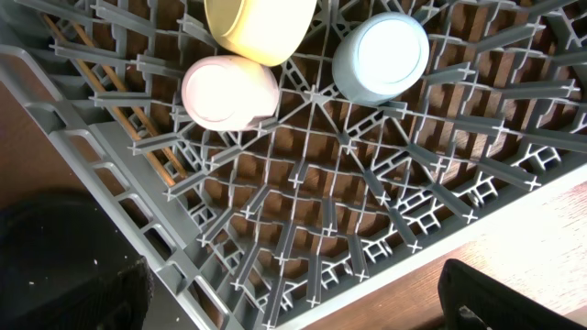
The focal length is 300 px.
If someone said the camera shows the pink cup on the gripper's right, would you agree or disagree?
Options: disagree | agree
disagree
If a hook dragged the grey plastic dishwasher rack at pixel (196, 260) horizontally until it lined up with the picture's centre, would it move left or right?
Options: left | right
right
